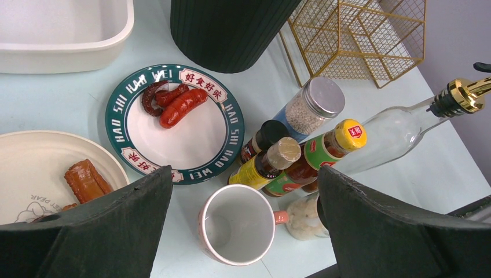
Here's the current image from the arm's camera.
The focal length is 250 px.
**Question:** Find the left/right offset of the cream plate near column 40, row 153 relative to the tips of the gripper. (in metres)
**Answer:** left 0.246

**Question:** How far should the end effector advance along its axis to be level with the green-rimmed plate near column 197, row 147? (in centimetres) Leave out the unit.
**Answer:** 15.3

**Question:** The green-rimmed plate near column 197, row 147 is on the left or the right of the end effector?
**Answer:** left

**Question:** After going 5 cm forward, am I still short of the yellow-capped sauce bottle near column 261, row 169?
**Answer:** Yes

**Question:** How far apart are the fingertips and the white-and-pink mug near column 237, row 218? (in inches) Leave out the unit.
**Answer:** 7.5

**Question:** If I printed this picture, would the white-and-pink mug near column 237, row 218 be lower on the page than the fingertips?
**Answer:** Yes

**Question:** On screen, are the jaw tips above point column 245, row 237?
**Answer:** Yes

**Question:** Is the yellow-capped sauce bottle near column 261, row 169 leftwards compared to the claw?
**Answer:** No

